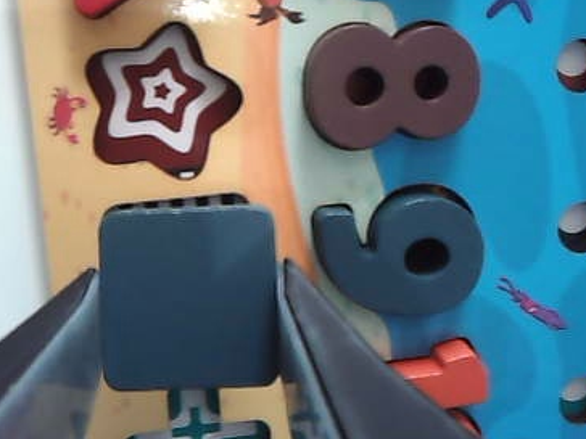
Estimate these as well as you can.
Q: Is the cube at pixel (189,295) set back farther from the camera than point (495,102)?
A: Nope
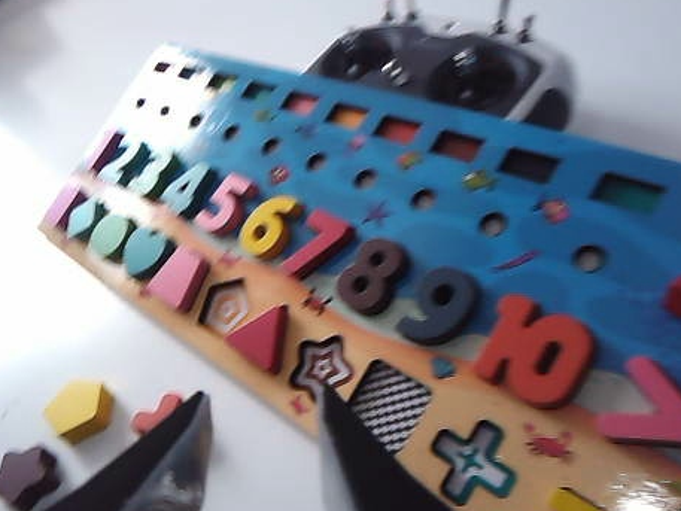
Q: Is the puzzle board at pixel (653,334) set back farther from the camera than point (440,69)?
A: Nope
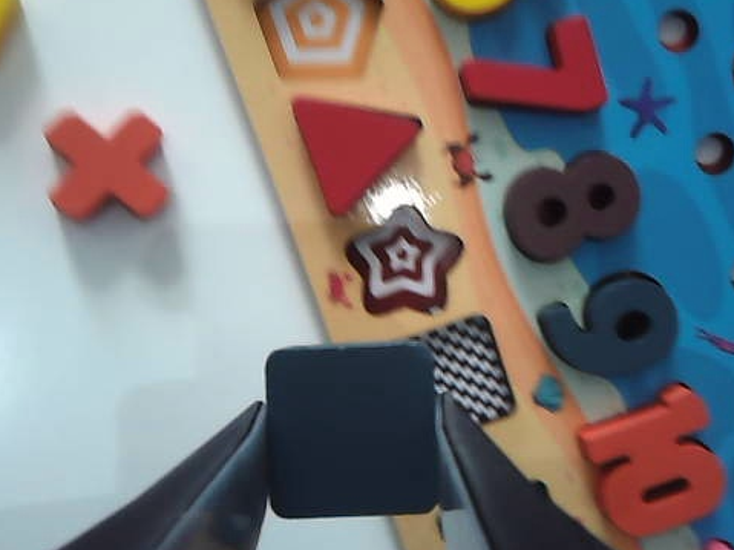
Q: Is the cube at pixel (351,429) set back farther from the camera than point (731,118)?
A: Nope
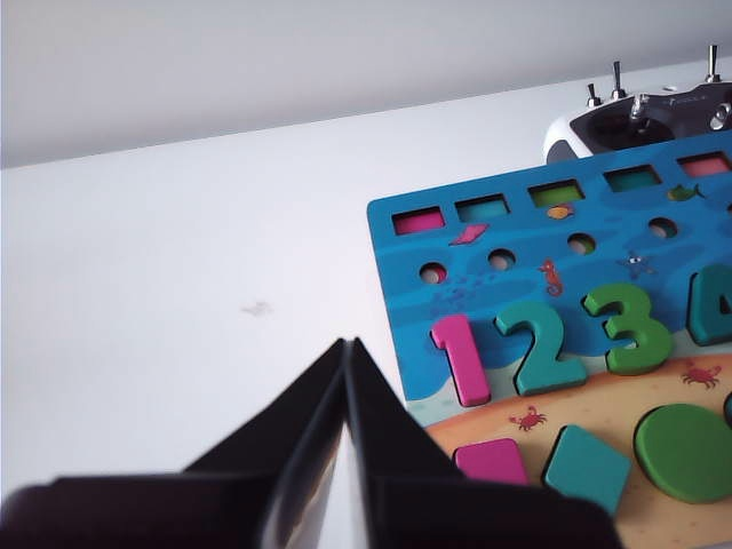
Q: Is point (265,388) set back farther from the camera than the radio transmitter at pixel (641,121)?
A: Nope
